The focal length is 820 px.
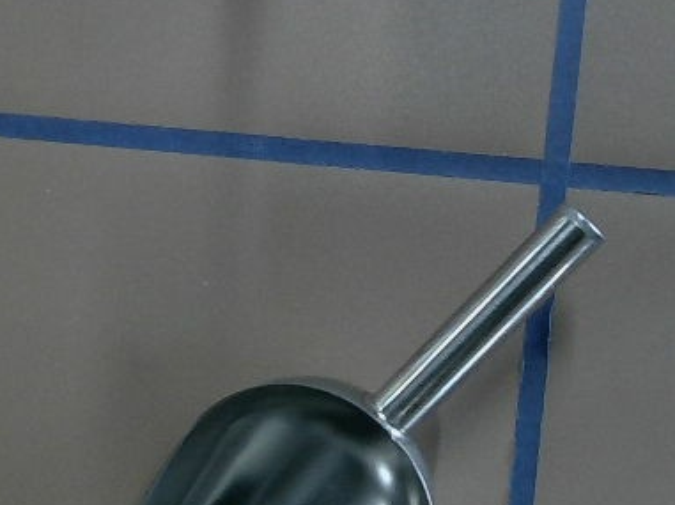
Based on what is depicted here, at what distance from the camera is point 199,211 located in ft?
1.10

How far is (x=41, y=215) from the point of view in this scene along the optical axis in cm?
34.2

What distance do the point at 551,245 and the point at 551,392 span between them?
0.257ft

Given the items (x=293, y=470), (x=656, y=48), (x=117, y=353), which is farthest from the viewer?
(x=117, y=353)

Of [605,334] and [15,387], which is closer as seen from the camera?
[605,334]

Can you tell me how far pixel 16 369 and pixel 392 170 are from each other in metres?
0.17

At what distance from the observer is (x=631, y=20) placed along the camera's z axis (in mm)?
315

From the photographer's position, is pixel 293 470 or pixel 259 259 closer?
pixel 293 470

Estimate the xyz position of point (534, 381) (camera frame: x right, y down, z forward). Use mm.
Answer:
(76, 50, 313)

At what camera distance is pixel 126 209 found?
338 mm

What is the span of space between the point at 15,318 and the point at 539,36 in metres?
0.24

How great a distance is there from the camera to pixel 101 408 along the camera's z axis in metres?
0.34

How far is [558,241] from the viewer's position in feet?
0.85

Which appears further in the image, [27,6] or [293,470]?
[27,6]

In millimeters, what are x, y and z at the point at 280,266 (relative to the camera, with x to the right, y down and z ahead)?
(-23, 6, 329)

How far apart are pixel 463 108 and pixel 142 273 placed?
144mm

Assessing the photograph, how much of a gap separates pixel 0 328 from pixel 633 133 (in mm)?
265

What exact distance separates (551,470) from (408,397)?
0.08 metres

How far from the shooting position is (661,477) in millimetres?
306

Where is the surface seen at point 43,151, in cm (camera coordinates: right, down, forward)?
(-12.0, -4.1, 34.3)

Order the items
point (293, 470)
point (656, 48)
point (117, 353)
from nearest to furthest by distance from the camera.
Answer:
point (293, 470)
point (656, 48)
point (117, 353)

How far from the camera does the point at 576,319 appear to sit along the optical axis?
12.31 inches

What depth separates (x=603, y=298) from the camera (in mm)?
312
